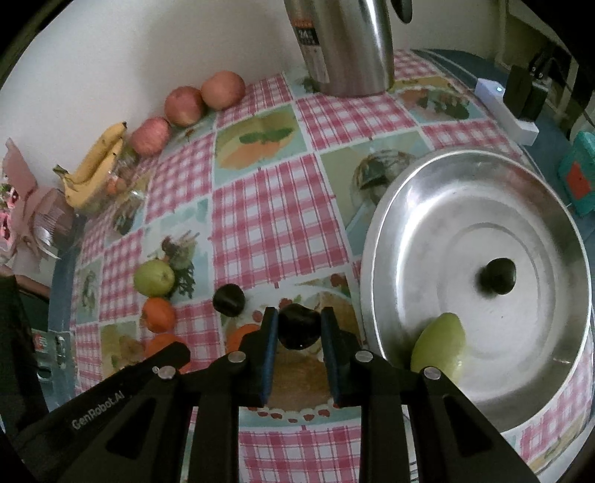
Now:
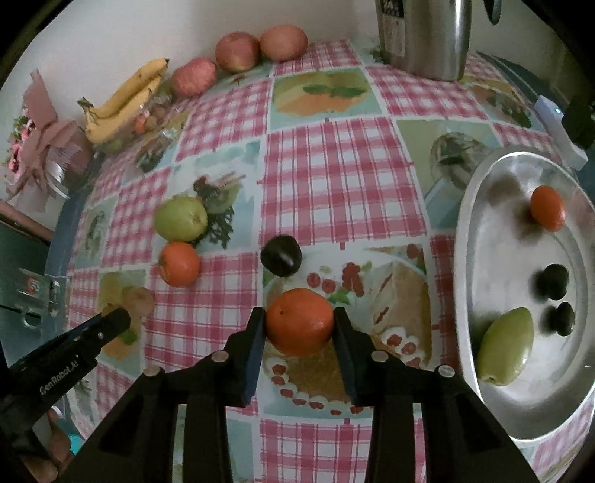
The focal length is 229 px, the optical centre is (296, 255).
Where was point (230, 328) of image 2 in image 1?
[204, 361]
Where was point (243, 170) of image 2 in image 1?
[197, 228]
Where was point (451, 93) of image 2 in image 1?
[378, 107]
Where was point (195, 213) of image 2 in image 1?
[163, 273]
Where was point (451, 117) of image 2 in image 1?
[375, 136]
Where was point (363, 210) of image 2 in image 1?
[291, 251]
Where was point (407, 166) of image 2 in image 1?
[329, 200]
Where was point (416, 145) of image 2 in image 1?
[338, 176]
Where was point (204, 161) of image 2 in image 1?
[167, 222]
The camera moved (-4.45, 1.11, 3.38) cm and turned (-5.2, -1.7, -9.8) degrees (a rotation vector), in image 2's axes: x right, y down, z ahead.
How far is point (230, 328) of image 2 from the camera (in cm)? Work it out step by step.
In image 1: (204, 361)
Lens distortion: too large to triangulate
Estimated depth ≈ 15.7 cm
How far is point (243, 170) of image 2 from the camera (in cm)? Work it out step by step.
In image 1: (197, 228)
Lens distortion: too large to triangulate
Estimated depth ≈ 19.7 cm
